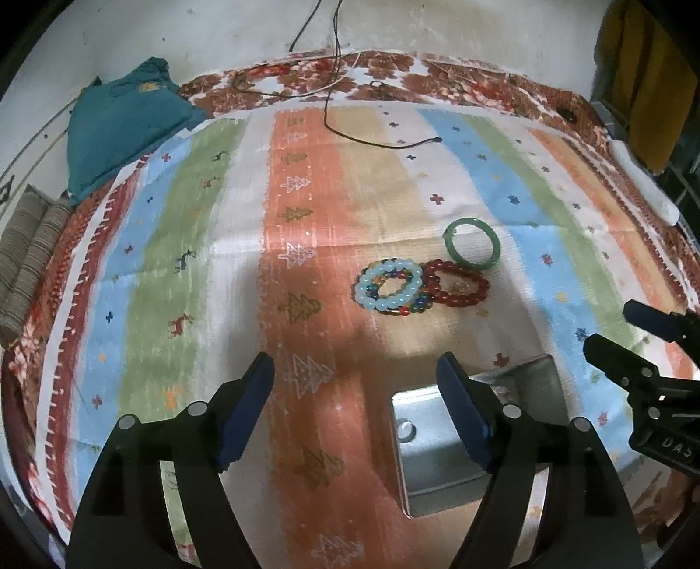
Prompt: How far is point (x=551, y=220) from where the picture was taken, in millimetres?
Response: approx. 347 mm

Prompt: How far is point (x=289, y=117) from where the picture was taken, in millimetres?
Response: approx. 466 mm

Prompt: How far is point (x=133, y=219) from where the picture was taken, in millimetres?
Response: approx. 329 mm

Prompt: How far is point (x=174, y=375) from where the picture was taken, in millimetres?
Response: approx. 217 mm

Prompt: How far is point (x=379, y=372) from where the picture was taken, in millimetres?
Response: approx. 233 mm

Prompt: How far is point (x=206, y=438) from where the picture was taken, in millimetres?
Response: approx. 62 mm

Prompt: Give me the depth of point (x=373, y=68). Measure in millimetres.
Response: approx. 606 mm

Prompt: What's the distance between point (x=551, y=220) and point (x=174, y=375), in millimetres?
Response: approx. 560 mm

